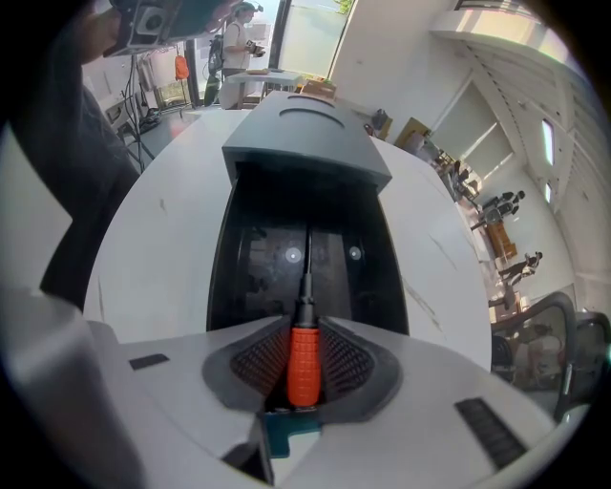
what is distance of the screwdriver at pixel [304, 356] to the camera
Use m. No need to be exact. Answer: 0.08 metres
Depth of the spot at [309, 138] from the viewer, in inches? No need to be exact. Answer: 5 inches
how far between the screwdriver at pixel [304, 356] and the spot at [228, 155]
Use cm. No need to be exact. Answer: 16 centimetres
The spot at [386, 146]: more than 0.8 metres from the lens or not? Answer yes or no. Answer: No
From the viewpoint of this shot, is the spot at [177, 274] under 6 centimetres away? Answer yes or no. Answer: No
